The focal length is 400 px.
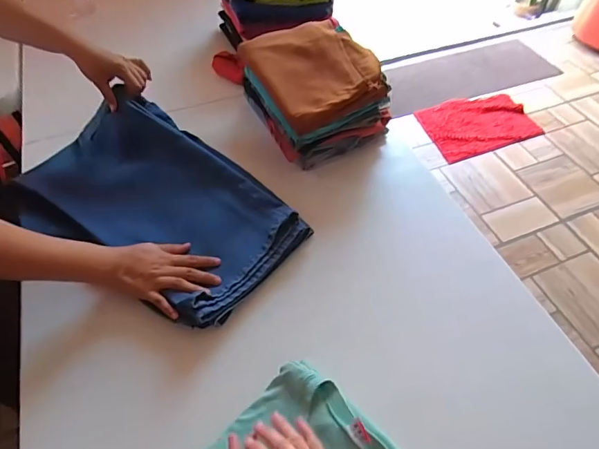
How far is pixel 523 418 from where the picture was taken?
0.574 metres

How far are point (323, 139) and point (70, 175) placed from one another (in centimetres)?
46.6

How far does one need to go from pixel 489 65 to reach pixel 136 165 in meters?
2.120

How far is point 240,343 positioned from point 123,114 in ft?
1.568

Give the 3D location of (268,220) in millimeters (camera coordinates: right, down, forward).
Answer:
(-53, -6, 676)

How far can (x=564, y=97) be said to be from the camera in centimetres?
201.3

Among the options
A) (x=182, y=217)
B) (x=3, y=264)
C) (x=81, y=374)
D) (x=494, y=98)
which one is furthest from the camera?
(x=494, y=98)

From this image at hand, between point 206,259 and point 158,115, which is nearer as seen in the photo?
point 206,259

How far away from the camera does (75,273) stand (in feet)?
1.833

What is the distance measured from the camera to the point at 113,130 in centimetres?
75.7

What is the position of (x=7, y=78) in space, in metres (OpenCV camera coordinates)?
(-0.767, -0.385, 1.051)

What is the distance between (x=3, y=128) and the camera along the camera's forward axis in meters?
1.244

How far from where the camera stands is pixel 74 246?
559 millimetres

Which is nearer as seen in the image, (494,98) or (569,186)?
(569,186)

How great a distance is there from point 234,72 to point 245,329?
0.618 meters

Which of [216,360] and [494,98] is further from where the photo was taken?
[494,98]

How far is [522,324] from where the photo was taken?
2.034 feet

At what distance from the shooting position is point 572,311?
4.579 ft

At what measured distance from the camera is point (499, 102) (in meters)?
2.002

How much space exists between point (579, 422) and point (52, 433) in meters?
0.699

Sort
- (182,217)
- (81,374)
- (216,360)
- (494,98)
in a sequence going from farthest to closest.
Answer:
1. (494,98)
2. (182,217)
3. (216,360)
4. (81,374)

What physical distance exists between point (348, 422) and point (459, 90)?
2156 millimetres

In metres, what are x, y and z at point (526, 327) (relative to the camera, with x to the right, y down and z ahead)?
(0.350, 0.158, 0.615)
